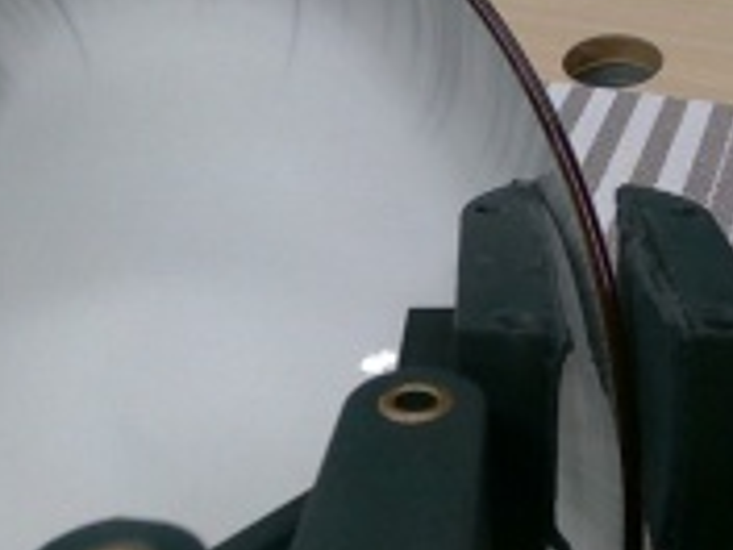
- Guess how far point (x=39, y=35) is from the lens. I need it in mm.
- Approx. 167 mm.
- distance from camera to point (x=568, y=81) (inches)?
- Approx. 16.8 in.
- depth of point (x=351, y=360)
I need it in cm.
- Approx. 13.6 cm.
